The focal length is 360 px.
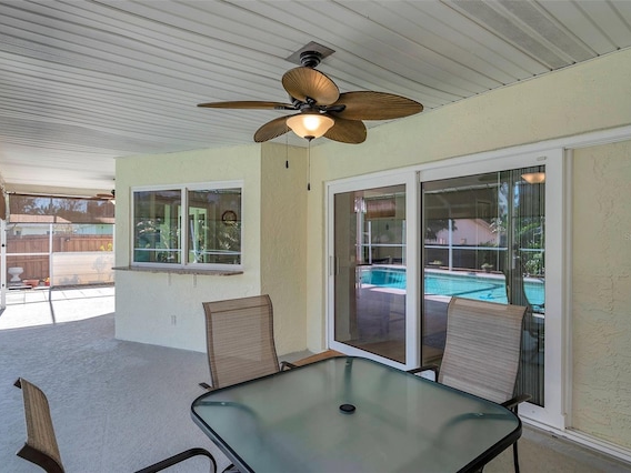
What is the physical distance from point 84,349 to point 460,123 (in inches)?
192

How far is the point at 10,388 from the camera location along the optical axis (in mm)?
3324

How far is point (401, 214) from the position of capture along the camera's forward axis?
11.4ft

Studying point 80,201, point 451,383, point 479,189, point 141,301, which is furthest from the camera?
point 80,201

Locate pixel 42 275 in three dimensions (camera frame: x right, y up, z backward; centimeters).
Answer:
(-702, -102, -923)

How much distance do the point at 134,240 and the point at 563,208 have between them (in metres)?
4.79

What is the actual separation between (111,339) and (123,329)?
23 cm

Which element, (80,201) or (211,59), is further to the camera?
(80,201)

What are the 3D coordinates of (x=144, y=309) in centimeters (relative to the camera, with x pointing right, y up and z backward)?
(-224, -96, -474)

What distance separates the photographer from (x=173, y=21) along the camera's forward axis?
1848 mm

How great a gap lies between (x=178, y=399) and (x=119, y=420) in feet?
1.58

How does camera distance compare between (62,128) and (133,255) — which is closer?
(62,128)

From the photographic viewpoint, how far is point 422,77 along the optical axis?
8.28ft

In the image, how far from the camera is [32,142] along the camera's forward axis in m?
4.19

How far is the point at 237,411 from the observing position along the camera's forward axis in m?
1.61

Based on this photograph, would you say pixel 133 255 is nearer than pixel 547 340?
No

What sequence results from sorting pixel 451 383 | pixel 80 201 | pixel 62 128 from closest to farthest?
pixel 451 383
pixel 62 128
pixel 80 201

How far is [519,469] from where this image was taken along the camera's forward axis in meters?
2.15

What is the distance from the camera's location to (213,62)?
2287 millimetres

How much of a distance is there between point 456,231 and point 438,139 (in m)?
0.80

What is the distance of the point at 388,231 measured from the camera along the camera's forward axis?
364 cm

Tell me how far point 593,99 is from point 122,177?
5040 mm

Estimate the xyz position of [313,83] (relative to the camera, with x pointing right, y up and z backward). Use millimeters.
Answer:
(-8, 674, -1606)
